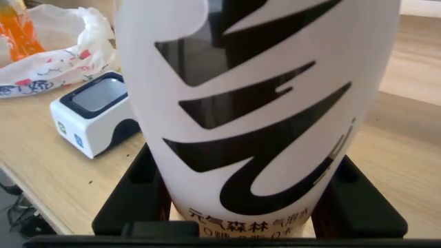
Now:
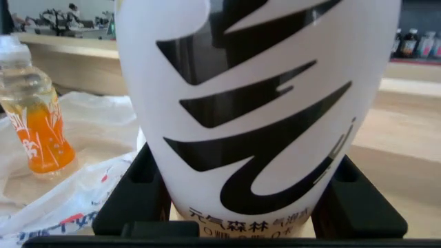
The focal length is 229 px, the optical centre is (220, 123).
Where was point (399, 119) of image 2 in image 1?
hidden
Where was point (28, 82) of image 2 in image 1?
out of view
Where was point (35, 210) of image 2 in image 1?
[0, 73]
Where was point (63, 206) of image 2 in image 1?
[19, 74]
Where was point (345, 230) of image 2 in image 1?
on the gripper
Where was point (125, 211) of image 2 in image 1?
on the gripper
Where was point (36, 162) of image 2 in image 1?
[15, 54]
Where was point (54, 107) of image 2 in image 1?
[22, 11]
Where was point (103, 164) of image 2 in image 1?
[51, 53]
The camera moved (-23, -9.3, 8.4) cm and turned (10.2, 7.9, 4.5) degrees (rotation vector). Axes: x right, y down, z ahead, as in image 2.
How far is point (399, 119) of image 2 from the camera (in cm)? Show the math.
Same point in image 1: hidden, so can't triangulate
Estimated depth ≈ 43.7 cm
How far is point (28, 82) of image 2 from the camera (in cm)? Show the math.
Same point in image 1: out of view, so can't triangulate
Estimated depth ≈ 32.8 cm
